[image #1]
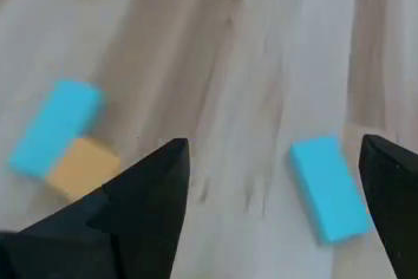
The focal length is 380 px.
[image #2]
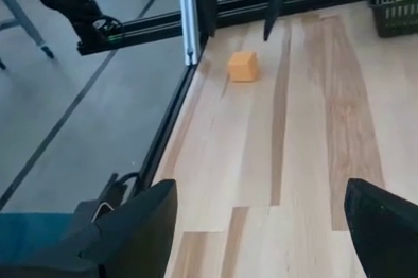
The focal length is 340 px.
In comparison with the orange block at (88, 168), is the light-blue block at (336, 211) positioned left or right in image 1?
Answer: right
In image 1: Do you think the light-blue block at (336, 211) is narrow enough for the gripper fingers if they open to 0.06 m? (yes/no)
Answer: yes
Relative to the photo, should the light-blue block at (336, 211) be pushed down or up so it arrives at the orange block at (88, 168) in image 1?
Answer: up
